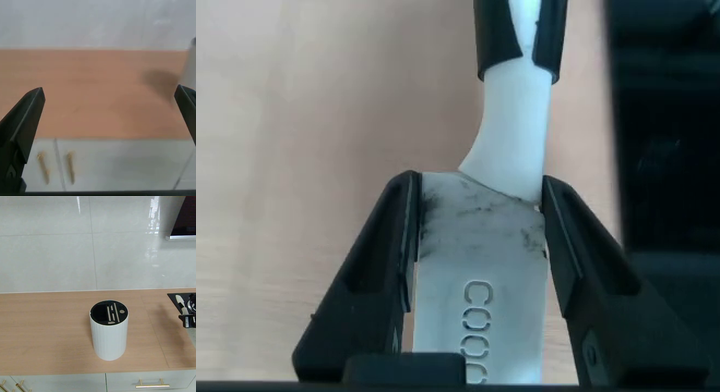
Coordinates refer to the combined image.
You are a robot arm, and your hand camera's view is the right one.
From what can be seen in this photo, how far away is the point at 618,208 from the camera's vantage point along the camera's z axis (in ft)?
0.73

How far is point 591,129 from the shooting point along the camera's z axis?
235mm

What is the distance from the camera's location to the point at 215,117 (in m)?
0.23

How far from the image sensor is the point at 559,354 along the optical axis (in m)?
0.19

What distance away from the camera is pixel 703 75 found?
0.24 m

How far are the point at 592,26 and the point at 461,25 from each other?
9.3 centimetres

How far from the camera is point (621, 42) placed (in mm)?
249

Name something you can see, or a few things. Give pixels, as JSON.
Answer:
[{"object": "blade", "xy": [481, 276]}, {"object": "handle", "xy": [517, 65]}]

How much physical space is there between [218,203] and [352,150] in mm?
86

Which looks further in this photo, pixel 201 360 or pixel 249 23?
pixel 249 23

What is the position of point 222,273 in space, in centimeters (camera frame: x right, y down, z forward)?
(-13.6, 4.5, 20.4)

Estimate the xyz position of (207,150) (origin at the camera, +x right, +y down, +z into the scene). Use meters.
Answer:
(-0.160, -0.029, 0.225)

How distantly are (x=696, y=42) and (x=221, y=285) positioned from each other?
34.0 cm

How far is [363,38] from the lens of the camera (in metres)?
0.26

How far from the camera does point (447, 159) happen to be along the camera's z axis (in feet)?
0.75

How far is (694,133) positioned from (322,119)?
0.24 m
